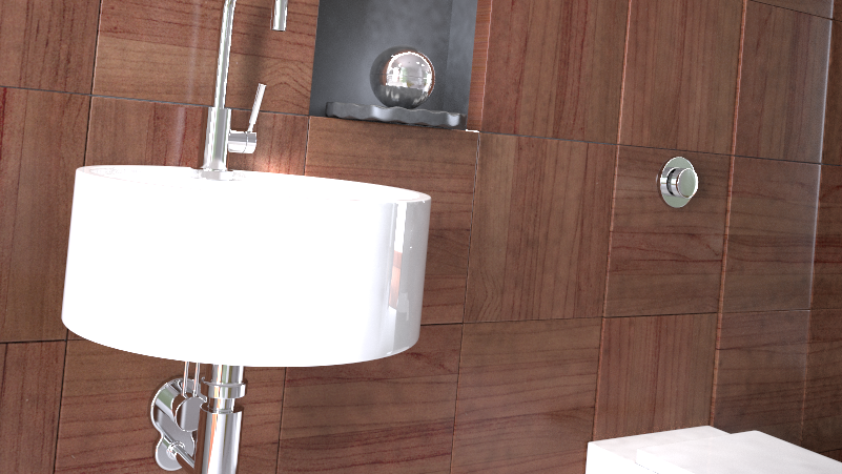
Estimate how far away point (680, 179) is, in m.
1.766
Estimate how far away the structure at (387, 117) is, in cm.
146.4
